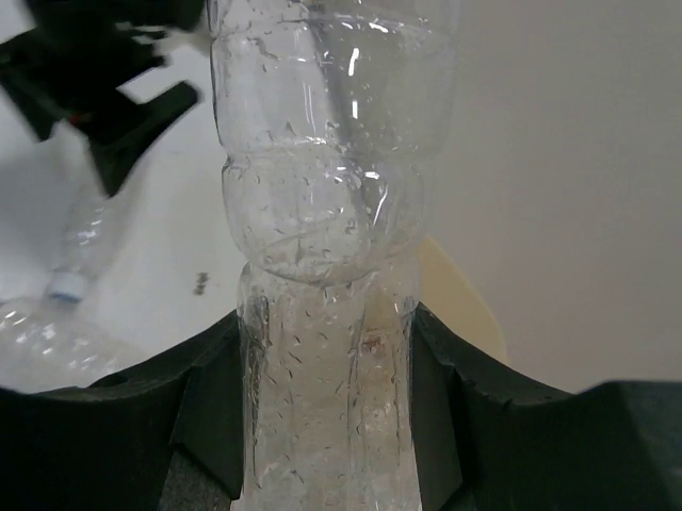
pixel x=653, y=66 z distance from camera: 0.47 m
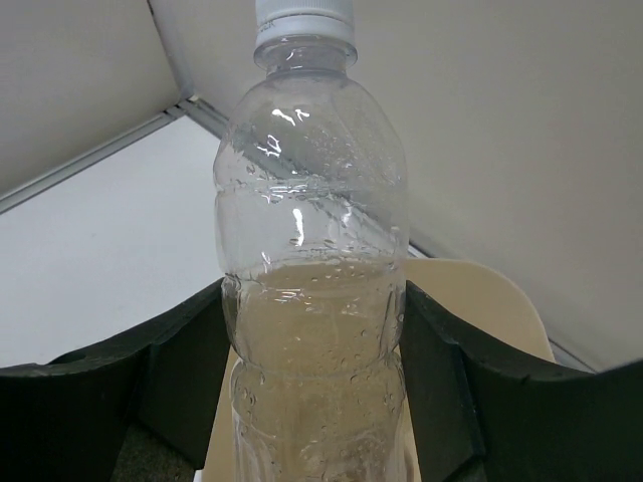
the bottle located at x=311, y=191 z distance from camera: 0.11 m
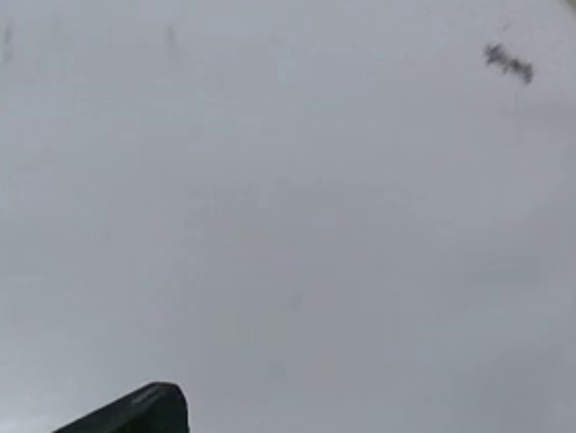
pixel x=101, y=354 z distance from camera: 0.32 m
